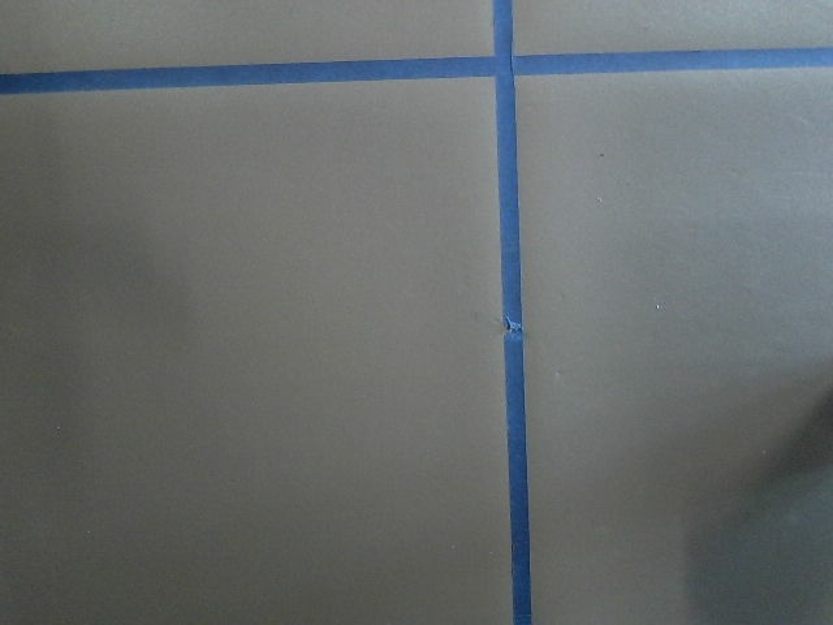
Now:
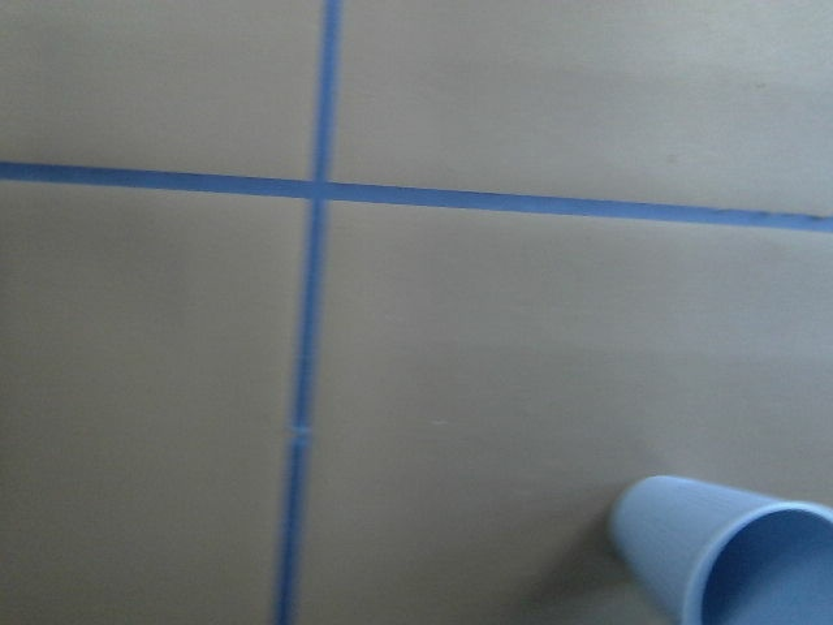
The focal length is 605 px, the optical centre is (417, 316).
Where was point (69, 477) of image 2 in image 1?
[288, 396]
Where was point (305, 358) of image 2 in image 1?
[511, 251]
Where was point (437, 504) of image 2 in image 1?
[663, 389]
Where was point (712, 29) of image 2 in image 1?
out of view
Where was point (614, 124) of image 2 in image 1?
out of view
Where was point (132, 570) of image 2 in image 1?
[362, 483]
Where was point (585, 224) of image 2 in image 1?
[798, 73]
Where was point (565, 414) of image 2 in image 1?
[790, 283]
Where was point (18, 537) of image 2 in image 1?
[246, 460]
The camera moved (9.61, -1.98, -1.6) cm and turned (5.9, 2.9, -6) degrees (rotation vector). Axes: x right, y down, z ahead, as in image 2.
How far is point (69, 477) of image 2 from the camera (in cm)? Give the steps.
Same point in image 1: (288, 396)
Lens distortion: small
With the camera's turn undone = (288, 396) rotated by (-5.9, -2.9, 6) degrees = (242, 446)
Parallax in x = 242 − 69 = 173 px
Pixels from centre = 242 − 417 = -175 px
Depth = (focal length × move right − pixels from centre × move ahead) ÷ parallax = (605 × 9.61 − (-175) × (-1.6)) ÷ 173 = (5814.05 − 280) ÷ 173 = 5534.05 ÷ 173 = 32.0 cm
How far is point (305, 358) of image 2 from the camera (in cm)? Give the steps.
Same point in image 1: (511, 251)
Lens distortion: small
With the camera's turn undone = (511, 251) rotated by (-5.9, -2.9, 6) degrees = (482, 322)
Parallax in x = 482 − 305 = 177 px
Pixels from centre = 482 − 417 = 65 px
Depth = (focal length × move right − pixels from centre × move ahead) ÷ parallax = (605 × 9.61 − 65 × (-1.6)) ÷ 177 = (5814.05 − (-104)) ÷ 177 = 5918.05 ÷ 177 = 33.4 cm
